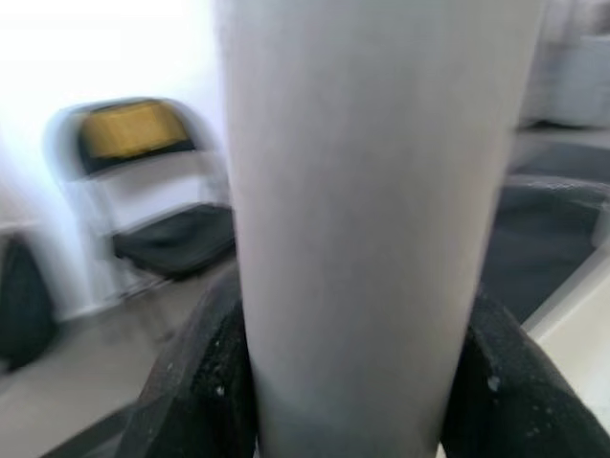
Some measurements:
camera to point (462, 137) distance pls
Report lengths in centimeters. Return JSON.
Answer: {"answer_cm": 5.2}
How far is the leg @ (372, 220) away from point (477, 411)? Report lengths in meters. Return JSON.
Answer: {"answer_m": 0.036}
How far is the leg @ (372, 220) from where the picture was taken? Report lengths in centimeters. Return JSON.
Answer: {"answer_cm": 5.1}
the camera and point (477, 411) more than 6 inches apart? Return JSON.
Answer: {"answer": false}
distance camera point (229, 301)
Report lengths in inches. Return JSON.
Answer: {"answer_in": 2.7}
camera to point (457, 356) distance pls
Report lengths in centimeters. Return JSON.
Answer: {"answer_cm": 6.2}
